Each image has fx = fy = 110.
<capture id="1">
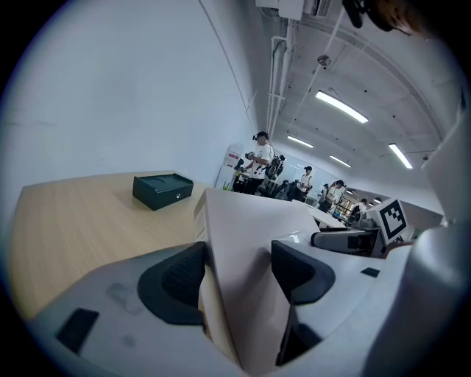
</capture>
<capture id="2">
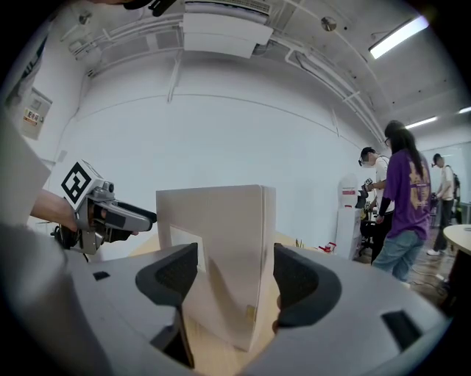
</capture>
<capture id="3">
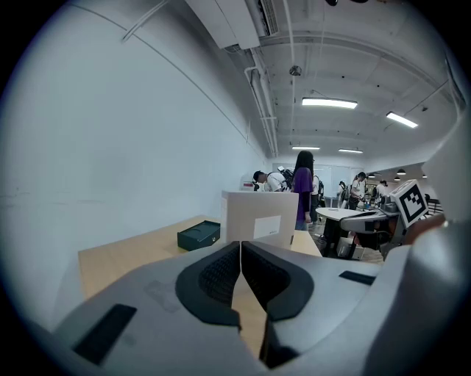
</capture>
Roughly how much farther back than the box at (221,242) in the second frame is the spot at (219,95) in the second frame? Approximately 87.1cm.
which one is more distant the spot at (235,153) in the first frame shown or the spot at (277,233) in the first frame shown The spot at (235,153) in the first frame shown.
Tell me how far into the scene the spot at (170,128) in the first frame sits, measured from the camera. Approximately 72.4cm.
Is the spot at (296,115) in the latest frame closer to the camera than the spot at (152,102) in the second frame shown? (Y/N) N.
